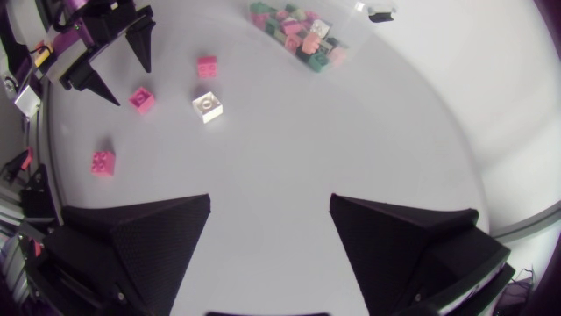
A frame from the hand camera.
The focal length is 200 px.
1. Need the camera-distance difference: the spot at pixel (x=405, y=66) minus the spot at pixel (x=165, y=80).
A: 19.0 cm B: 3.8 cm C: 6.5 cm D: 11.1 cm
A: 19.0 cm
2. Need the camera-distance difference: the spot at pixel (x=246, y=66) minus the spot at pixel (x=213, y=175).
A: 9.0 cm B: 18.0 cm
A: 9.0 cm
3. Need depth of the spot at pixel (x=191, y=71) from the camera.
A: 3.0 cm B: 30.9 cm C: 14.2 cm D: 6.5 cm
B: 30.9 cm
